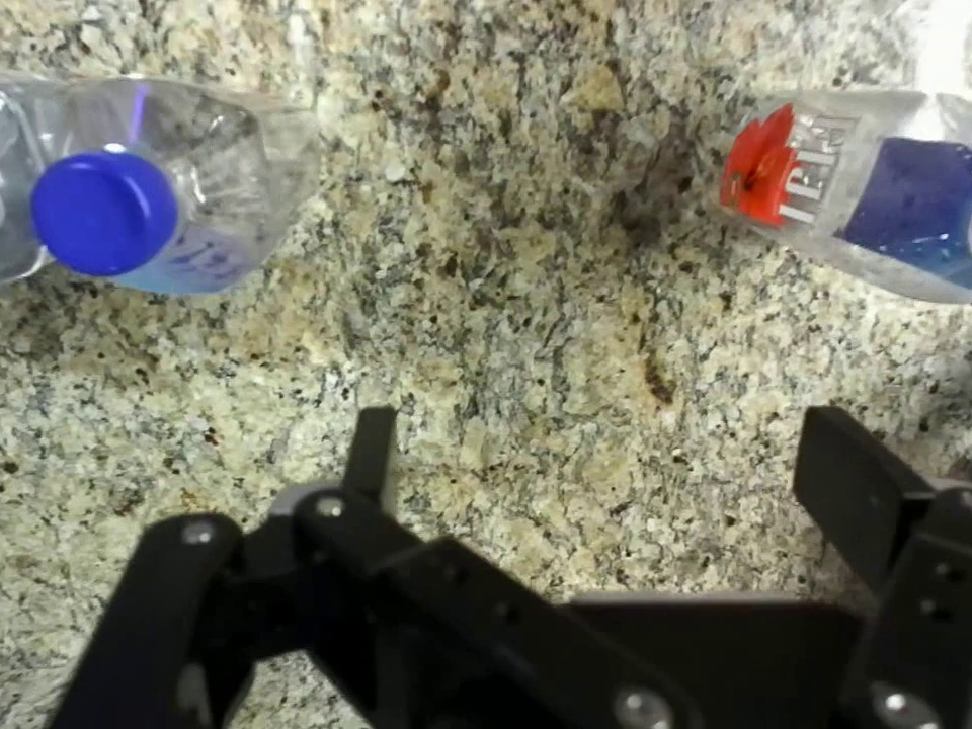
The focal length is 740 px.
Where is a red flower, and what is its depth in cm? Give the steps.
Pixel: (761, 168)
Edges: (747, 216), (773, 113)
Size in the image = sqrt((773 - 747)^2 + (216 - 113)^2) = 106 px
True size: about 4.4 cm
Depth = focal length * true size / size in the image = 740 * 4.4 / 106 = 30.7 cm
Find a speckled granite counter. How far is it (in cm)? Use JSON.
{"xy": [500, 334], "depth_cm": 38.4}
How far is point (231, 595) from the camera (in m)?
0.107
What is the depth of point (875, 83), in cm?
35.2
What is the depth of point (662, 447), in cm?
41.1
